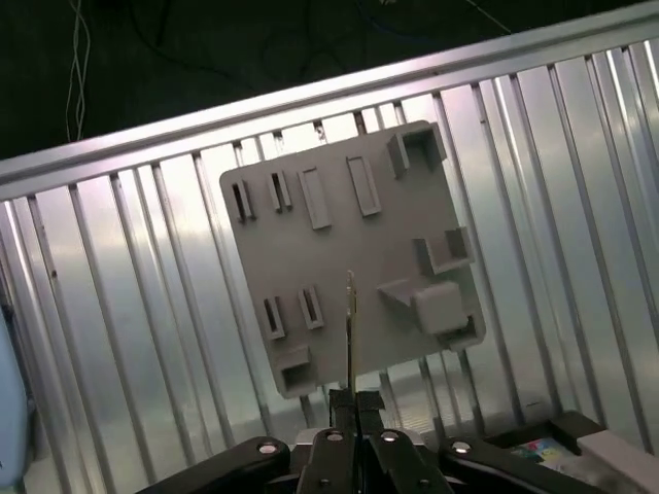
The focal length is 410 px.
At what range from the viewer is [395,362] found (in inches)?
15.28

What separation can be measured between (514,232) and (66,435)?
47.2 centimetres

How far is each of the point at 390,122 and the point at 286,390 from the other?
0.879 ft

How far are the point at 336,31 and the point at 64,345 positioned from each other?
115.7cm

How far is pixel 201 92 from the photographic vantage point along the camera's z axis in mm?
1200

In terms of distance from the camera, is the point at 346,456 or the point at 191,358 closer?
the point at 346,456

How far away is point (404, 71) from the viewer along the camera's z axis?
393 mm

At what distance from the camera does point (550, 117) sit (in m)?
0.400

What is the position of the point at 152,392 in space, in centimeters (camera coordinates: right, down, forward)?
(-16.6, 13.2, 38.4)

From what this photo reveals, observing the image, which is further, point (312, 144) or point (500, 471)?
point (312, 144)

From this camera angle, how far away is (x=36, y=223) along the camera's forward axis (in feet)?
1.258

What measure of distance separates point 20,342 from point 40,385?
0.147 ft

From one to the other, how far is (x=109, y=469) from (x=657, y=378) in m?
0.541

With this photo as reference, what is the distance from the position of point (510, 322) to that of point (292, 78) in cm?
104.2

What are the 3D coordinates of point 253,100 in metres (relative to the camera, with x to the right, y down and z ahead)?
(-0.071, -0.146, 0.389)

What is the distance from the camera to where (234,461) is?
106mm

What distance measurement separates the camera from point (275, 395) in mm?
388

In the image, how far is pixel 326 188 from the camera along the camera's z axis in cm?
38.3

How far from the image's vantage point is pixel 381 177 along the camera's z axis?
385mm

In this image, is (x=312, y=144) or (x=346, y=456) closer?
(x=346, y=456)

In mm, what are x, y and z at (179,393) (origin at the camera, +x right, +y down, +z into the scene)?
(-141, 134, 386)
